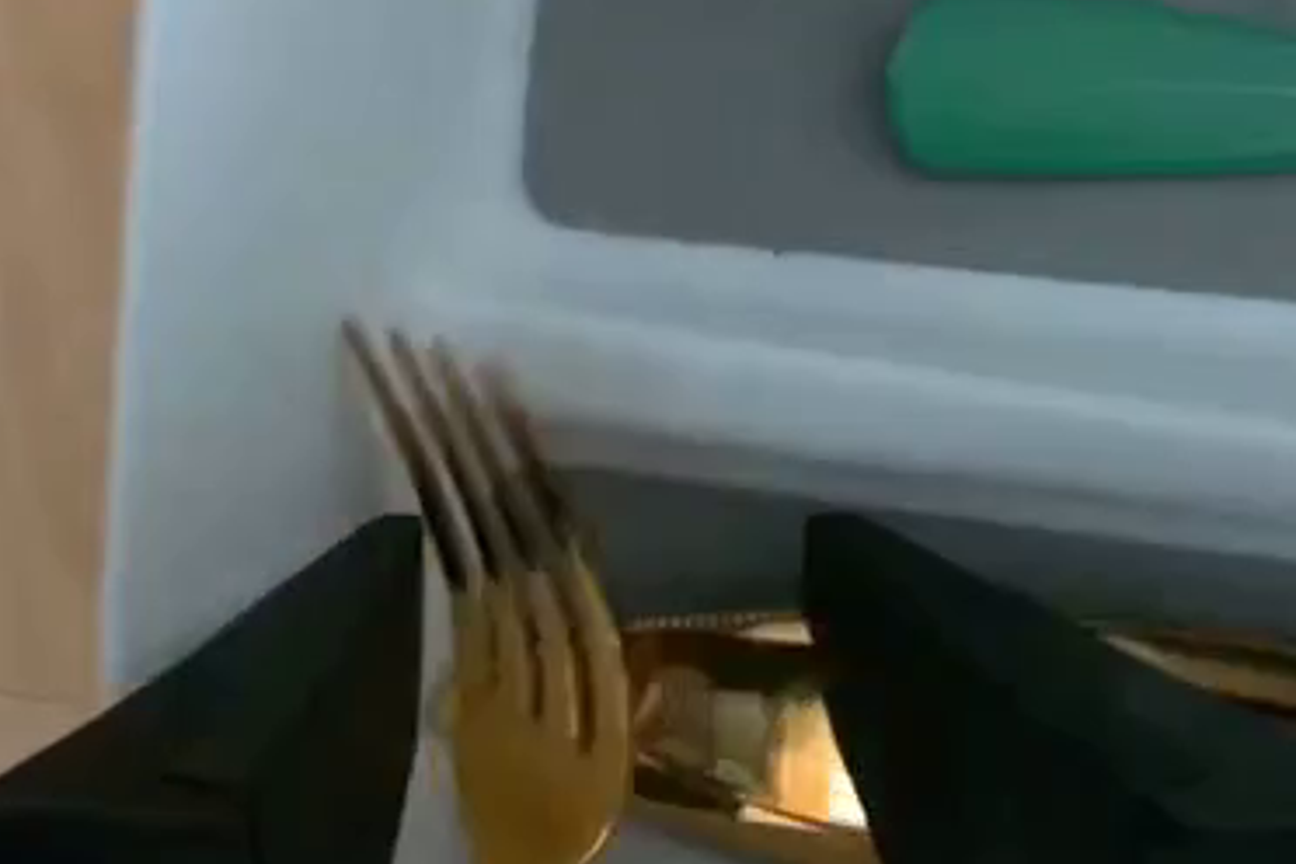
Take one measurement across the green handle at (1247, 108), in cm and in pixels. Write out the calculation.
Physical size ≈ 1.3 cm
Opposite edges: (1247, 22), (1247, 172)
Apparent size = 172 − 22 = 150 px
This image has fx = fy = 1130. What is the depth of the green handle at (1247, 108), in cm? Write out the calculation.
Distance = focal length × physical size / apparent size = 1130 × 1.3 / 150 = 9.8 cm
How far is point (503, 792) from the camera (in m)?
0.106
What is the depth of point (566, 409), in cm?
11.0
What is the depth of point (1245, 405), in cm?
10.6
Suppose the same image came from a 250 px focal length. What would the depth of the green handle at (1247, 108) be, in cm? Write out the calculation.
Distance = focal length × physical size / apparent size = 250 × 1.3 / 150 = 2.2 cm
